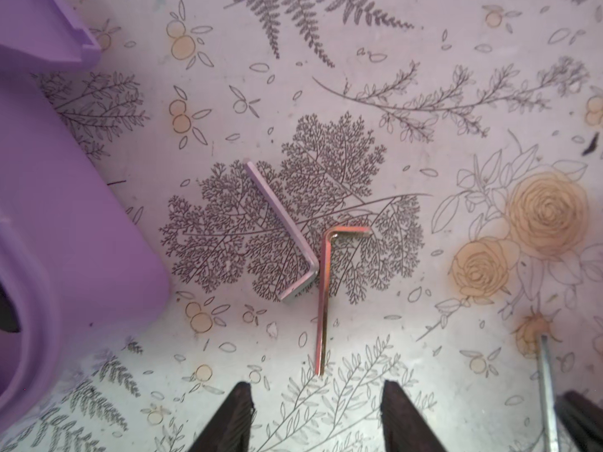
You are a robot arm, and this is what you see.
[request] As pictured, is the broad silver hex key near (284, 218) to the left or the right of the gripper fingers?
(A) right
(B) left
[reply] B
[request] As seen in the frame, should the broad silver hex key near (284, 218) be carried up or down to reach the gold hex key near (325, 304)?
(A) up
(B) down
[reply] B
